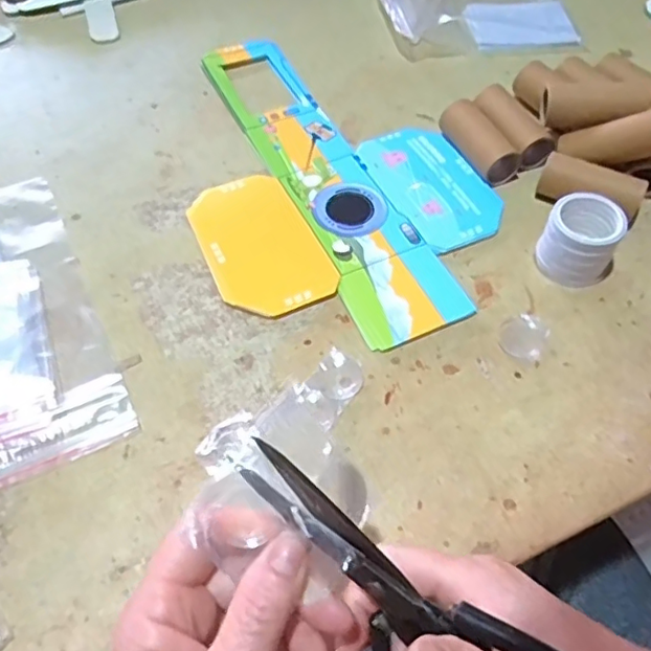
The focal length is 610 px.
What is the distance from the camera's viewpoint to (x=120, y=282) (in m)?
0.432

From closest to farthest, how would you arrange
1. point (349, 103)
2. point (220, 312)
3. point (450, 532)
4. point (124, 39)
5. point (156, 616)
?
point (156, 616), point (450, 532), point (220, 312), point (349, 103), point (124, 39)

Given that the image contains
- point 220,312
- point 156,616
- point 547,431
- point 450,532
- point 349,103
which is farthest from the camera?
point 349,103

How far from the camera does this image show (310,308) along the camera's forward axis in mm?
418

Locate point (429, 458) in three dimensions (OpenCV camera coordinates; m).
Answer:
(0.061, 0.078, 0.358)

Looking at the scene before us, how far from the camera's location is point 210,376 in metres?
0.389

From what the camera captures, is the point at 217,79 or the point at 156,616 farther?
the point at 217,79

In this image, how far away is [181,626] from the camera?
0.222 m

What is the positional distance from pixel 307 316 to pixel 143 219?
0.508ft

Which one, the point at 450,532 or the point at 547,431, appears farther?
the point at 547,431

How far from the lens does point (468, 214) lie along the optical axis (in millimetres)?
463

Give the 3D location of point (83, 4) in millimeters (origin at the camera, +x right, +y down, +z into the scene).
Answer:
(-245, -324, 621)

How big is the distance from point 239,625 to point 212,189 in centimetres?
34.0

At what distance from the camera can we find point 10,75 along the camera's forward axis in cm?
56.3

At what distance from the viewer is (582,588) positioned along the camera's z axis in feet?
1.759

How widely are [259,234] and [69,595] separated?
256 mm

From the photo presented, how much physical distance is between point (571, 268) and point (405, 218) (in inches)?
4.82

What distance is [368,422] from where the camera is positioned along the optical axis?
0.371m

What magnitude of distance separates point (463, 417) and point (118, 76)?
438 mm

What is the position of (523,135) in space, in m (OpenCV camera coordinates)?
(0.156, -0.149, 0.482)

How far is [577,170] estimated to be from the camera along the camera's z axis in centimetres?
45.7

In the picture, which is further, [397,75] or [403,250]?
[397,75]

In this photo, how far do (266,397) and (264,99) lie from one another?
0.290 meters
